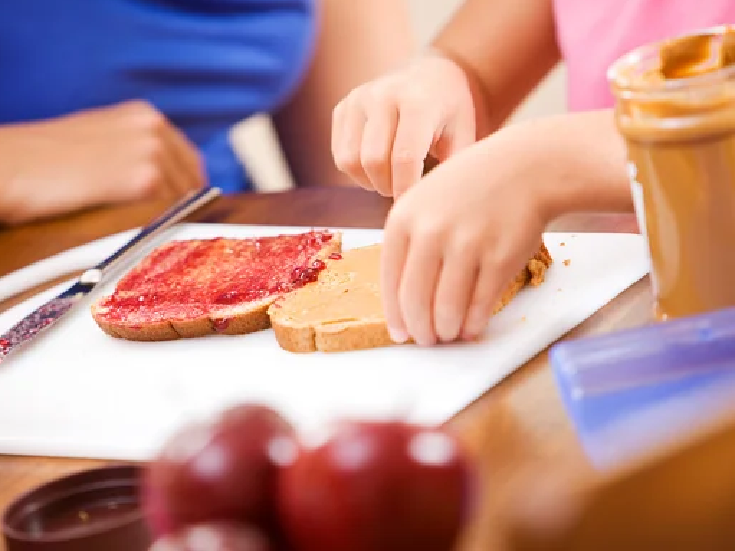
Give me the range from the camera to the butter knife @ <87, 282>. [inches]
Roughly 37.6 in from the viewpoint.
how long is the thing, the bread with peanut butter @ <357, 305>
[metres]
Best guess, 0.130 m.
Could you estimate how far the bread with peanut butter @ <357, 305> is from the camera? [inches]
The bread with peanut butter @ <357, 305> sits about 32.7 in away.
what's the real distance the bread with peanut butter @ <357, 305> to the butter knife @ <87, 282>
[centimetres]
Straight line: 18.5 cm.
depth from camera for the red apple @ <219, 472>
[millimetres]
It's roughly 546 mm from the lens.
